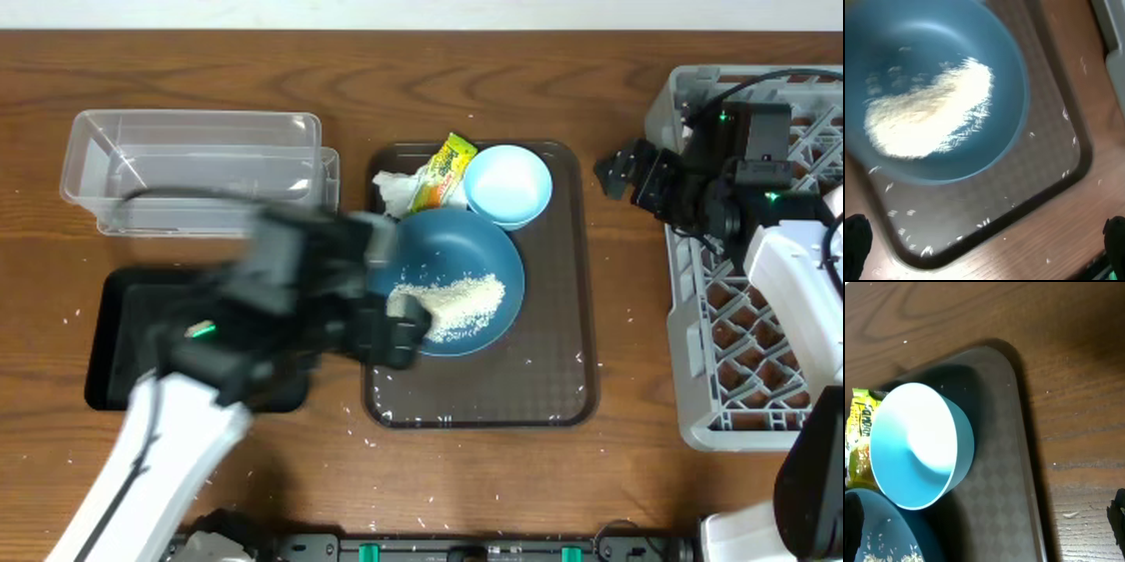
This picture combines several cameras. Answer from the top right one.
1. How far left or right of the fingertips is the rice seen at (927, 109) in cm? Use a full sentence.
To be in line with the rice seen at (927, 109), the fingertips should slide 6.8 cm left.
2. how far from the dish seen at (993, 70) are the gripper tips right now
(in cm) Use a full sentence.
Measured at the fingertips, my distance to the dish seen at (993, 70) is 24.4 cm.
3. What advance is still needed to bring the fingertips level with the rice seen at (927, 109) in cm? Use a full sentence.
The axial distance from the jaws to the rice seen at (927, 109) is 20.4 cm.
